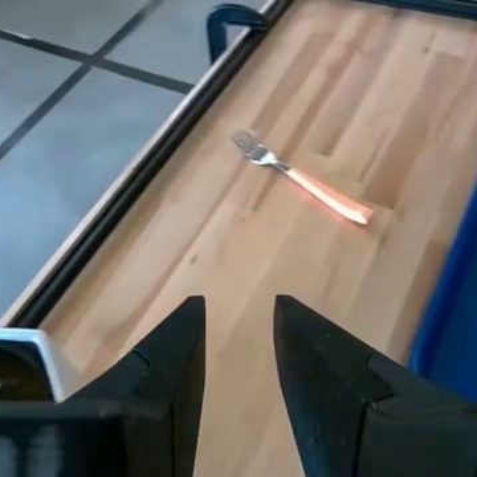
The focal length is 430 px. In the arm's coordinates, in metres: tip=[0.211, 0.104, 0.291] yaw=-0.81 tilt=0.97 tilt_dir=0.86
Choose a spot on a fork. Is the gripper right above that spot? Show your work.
Fork: pixel (357, 212)
Going straight down, the gripper lands at: (273, 473)
Offset right in the picture ≈ 0.115 m
Offset up in the picture ≈ 0.252 m
Picture right, in the arm's axes = (cos(yaw), sin(yaw)) = (cos(-0.81), sin(-0.81)) = (0.689, -0.724)
Picture up, in the arm's axes = (-sin(yaw), cos(yaw)) = (0.724, 0.689)
Move = offset right × picture right + offset up × picture up = 0.115 × (0.689, -0.724) + 0.252 × (0.724, 0.689) = (0.262, 0.090) m
Target = tip + move = (0.211, 0.104) + (0.262, 0.090) = (0.473, 0.194) m
Distance to move = √(0.262² + 0.090²) = 0.277 m
Lined up (within 0.02 m)? 0.277 ≥ 0.02, so no
